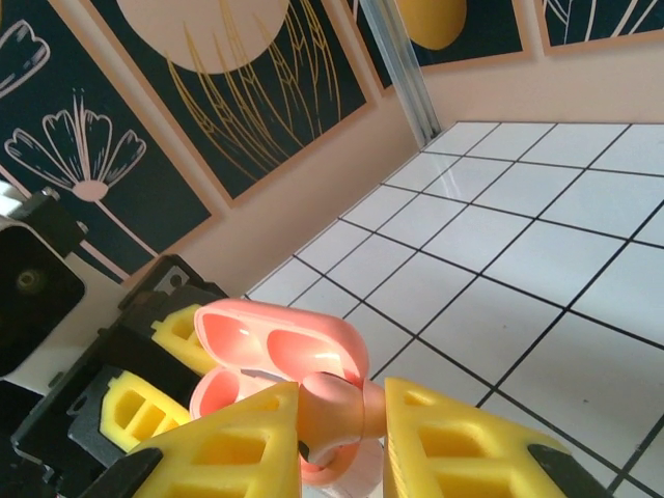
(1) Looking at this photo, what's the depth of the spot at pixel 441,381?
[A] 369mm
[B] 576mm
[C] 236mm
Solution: [A] 369mm
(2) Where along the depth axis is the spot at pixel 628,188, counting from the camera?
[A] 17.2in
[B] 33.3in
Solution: [A] 17.2in
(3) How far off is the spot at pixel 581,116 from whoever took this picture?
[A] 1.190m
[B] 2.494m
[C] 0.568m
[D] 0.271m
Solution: [C] 0.568m
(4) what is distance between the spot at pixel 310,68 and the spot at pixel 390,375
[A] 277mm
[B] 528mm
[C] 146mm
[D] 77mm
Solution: [B] 528mm
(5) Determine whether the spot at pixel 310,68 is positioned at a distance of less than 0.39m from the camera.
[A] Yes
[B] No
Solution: [B] No
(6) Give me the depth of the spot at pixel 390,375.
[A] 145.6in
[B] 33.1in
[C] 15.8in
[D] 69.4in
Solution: [C] 15.8in
